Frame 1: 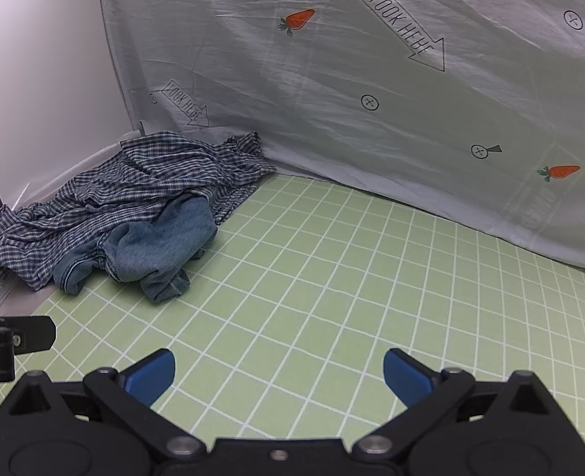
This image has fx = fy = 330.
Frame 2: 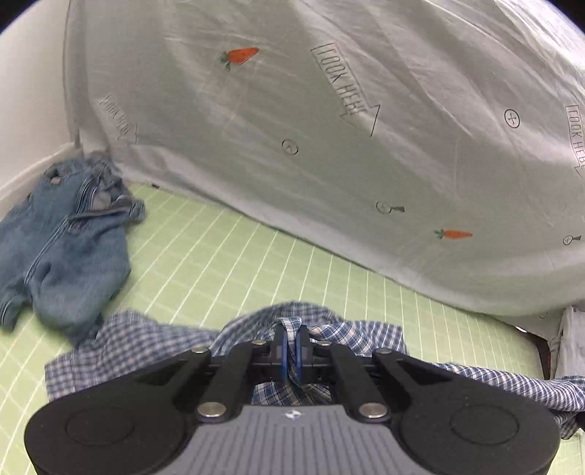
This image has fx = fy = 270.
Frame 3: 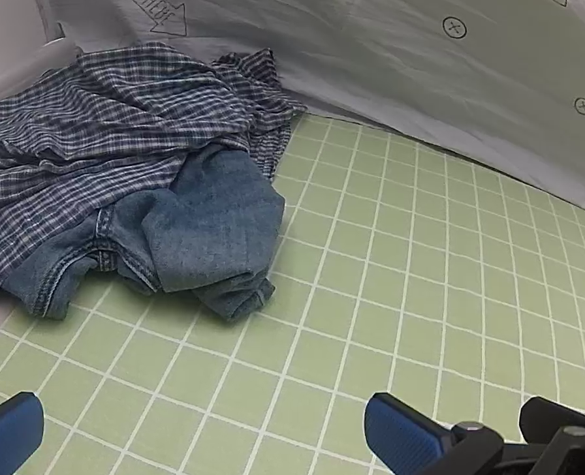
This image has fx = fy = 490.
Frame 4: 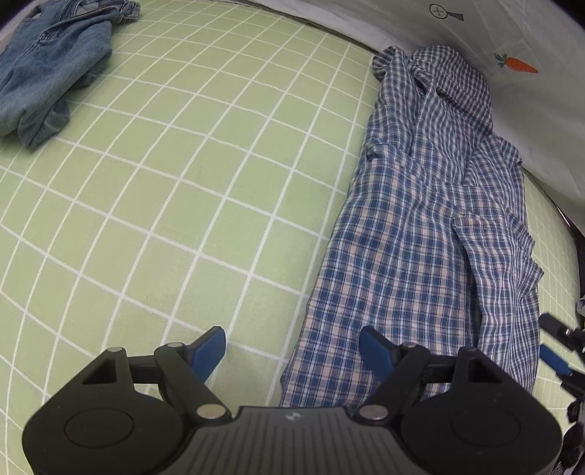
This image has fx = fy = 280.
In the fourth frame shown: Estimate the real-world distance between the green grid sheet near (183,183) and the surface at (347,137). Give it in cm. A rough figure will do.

Roughly 16 centimeters

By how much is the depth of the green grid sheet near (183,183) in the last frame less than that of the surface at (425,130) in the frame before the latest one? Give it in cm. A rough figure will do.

42 centimeters

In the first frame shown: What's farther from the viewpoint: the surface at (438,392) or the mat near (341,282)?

The mat near (341,282)

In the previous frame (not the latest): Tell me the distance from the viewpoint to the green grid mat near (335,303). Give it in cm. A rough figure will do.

Roughly 39 centimeters

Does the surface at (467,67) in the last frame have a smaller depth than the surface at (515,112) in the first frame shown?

Yes

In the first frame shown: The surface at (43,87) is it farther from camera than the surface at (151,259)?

Yes

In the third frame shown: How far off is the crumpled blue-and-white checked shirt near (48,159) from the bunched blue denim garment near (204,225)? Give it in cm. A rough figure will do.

Roughly 16 centimeters

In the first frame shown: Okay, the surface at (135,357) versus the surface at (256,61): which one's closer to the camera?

The surface at (135,357)

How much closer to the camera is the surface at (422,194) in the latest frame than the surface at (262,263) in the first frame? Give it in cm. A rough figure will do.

21 centimeters

